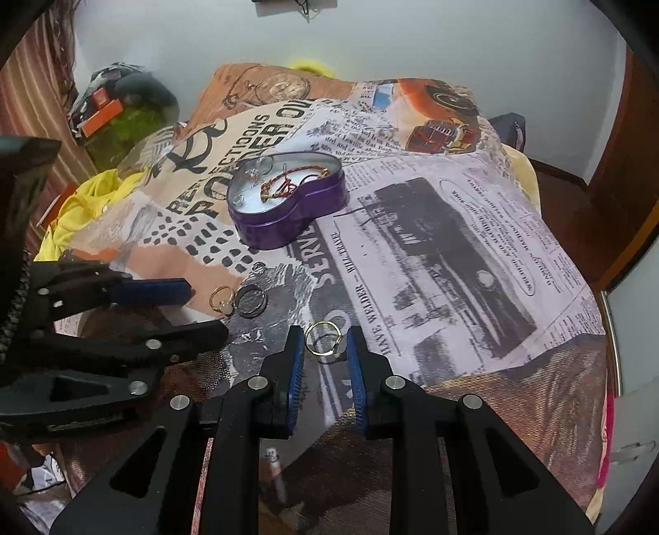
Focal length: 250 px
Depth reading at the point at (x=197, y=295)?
16 cm
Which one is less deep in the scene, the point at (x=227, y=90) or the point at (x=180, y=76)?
the point at (x=227, y=90)
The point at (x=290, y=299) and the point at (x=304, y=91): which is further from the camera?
the point at (x=304, y=91)
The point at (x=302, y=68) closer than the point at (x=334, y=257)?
no
